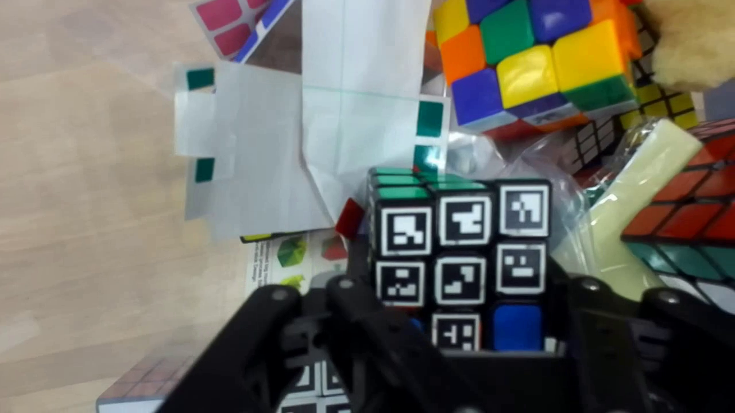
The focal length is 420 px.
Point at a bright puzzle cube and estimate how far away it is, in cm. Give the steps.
Position in the image: (460, 230)
Edges: (369, 258), (546, 261)
Apparent span = √((546 - 369)² + (261 - 258)²) = 177 px
Actual span ≈ 5.6 cm
Distance = focal length · actual span / apparent span = 420 · 5.6 / 177 = 13.3 cm
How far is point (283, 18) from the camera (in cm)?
15.7
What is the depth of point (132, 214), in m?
0.298
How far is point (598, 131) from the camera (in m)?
0.192
